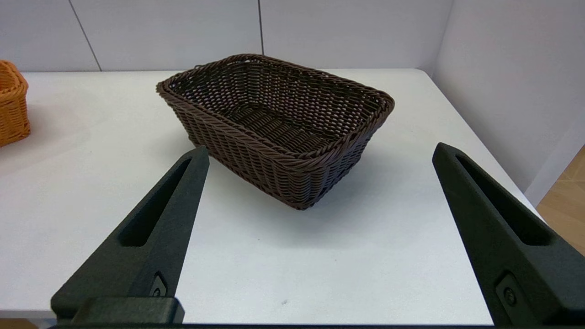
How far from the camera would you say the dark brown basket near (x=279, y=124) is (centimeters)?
It's 50.2 cm away.
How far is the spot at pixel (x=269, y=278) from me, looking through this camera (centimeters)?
29.1 cm from the camera.
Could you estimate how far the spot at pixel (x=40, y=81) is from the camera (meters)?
It's about 0.705 m away.
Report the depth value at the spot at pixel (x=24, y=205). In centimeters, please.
38.1 cm or so.
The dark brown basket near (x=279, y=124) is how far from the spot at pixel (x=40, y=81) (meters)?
Approximately 0.632 m.
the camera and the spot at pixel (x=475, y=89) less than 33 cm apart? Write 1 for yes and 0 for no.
0
